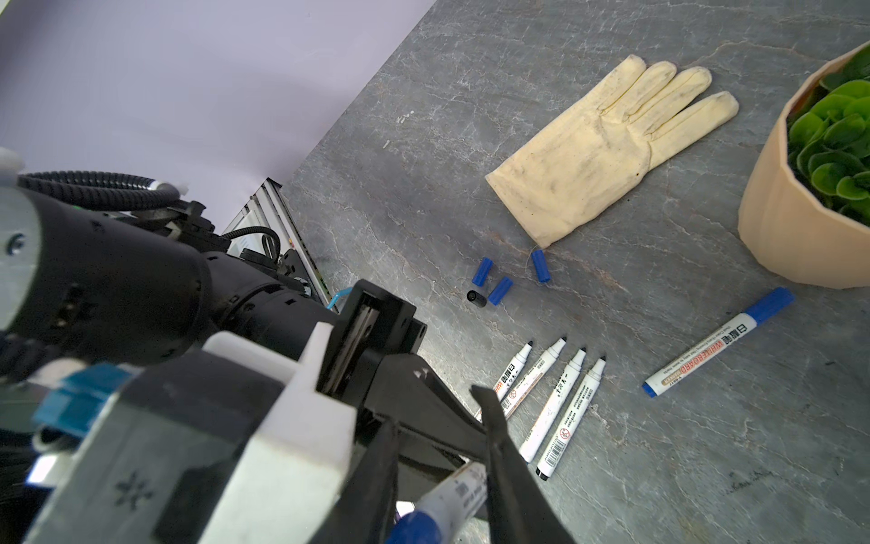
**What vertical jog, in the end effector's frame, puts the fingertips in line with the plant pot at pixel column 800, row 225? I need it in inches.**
Up: 0.8 inches.

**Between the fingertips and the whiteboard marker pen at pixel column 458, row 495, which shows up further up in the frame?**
The fingertips.

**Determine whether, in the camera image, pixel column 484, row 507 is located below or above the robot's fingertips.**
Below.

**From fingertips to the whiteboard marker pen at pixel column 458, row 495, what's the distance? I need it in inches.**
Roughly 0.6 inches.

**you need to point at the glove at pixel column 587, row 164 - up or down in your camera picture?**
Up.

